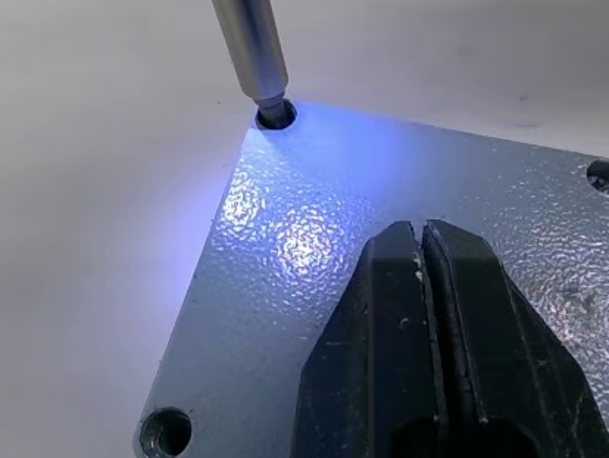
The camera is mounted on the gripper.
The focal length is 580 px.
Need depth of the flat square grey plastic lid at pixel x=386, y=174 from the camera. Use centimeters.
About 11.4 cm from the camera.
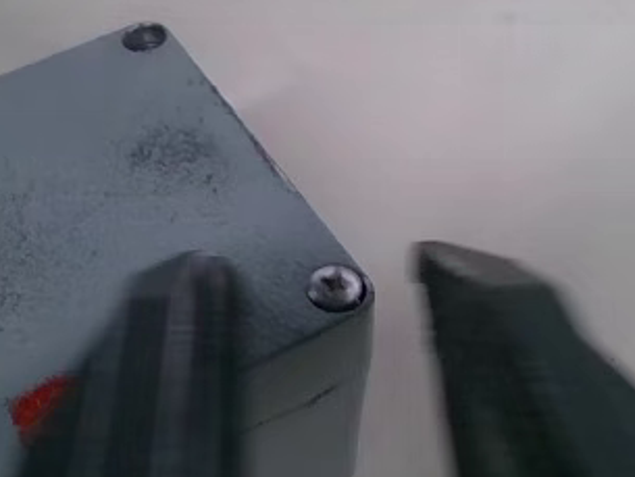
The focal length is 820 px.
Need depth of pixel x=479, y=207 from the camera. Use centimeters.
About 17.5 cm from the camera.
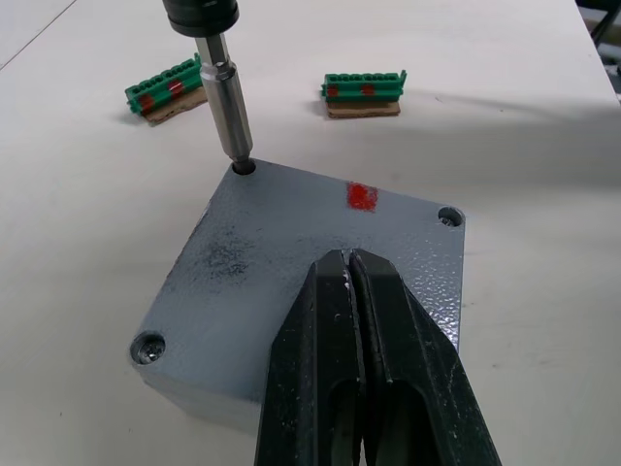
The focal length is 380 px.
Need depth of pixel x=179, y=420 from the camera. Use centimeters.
About 12.1 cm from the camera.
